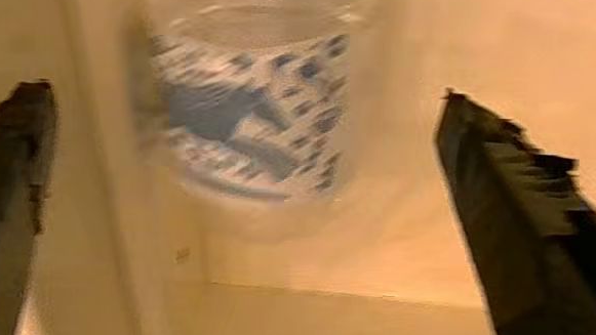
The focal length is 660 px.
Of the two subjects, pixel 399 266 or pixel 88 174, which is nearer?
pixel 88 174

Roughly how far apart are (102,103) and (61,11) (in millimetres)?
36

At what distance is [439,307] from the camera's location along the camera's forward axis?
324mm

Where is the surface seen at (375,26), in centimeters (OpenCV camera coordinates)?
(2.6, -5.0, 23.8)

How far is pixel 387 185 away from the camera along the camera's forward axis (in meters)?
0.28

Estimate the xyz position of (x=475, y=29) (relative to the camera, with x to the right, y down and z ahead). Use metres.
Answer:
(0.059, -0.048, 0.238)

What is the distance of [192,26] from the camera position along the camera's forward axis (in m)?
0.19

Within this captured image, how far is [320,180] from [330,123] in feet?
0.07

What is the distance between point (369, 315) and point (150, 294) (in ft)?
0.37

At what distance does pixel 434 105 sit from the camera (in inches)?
10.10

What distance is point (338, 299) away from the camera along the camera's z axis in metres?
0.33

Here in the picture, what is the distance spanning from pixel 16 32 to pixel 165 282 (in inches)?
5.78

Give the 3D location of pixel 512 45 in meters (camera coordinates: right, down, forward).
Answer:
(0.072, -0.042, 0.241)

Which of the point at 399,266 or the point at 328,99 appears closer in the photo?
the point at 328,99

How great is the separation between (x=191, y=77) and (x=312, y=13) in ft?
0.15

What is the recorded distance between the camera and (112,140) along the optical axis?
0.21 meters

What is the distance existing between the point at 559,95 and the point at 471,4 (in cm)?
4.9

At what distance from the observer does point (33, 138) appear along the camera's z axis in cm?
11.8

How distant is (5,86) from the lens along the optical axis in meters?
0.15

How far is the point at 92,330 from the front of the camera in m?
0.21
